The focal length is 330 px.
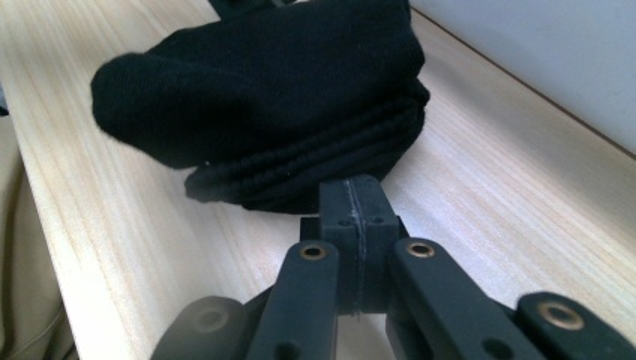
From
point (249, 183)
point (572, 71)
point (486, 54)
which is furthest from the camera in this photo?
point (486, 54)

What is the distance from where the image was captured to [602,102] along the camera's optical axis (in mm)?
112

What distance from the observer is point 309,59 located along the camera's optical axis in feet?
0.30

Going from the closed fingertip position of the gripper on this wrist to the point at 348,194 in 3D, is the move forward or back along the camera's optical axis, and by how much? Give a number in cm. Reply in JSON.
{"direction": "back", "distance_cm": 3.2}

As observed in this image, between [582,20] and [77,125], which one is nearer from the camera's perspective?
[582,20]

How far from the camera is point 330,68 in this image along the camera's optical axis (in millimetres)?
90

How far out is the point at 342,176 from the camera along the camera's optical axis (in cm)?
9.0

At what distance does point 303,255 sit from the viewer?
6.2 cm

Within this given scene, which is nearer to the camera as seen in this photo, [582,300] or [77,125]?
[582,300]

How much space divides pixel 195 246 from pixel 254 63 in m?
0.07

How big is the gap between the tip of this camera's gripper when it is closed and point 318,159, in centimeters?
2.9

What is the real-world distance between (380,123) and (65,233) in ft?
0.40

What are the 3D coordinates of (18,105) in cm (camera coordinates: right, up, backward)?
(-14.6, 3.6, -15.9)

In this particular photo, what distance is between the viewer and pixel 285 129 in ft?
0.29

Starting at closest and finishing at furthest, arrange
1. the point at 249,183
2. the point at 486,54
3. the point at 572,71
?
the point at 249,183 → the point at 572,71 → the point at 486,54

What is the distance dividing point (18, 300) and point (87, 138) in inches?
7.61

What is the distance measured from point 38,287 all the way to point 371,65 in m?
0.31

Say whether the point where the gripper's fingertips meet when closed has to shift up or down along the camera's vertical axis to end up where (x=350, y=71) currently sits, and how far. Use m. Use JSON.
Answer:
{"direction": "up", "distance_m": 0.036}

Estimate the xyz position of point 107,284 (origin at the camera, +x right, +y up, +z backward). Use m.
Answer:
(-0.072, -0.036, -0.111)

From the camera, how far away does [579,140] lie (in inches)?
4.81

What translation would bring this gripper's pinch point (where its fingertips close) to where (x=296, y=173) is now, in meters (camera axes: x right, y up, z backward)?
(-0.015, 0.008, 0.025)

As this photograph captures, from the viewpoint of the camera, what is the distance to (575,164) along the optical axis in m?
0.12

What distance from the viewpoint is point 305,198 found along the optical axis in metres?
0.09

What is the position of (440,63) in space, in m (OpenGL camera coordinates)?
(0.056, 0.053, -0.148)

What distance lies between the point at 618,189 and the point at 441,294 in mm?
105

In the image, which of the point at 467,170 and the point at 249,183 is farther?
the point at 467,170

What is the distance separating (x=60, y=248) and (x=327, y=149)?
0.353 feet
